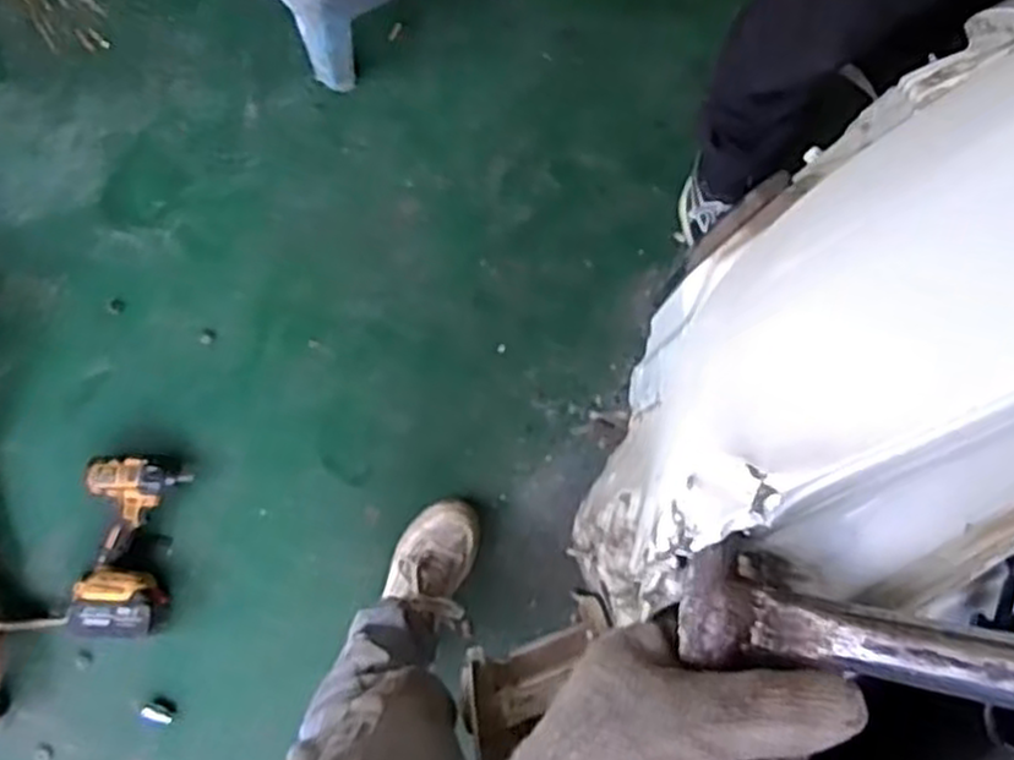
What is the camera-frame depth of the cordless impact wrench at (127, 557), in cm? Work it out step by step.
Opposite edges: (139, 455), (117, 637)
True span across the line of sight ≈ 26.6 cm
Span in the image = √((139 − 117)² + (637 − 455)²) = 183 px
Focal length ≈ 890 px
Distance = focal length × true span ÷ span in the image = 890 × 26.6 ÷ 183 = 129.4 cm
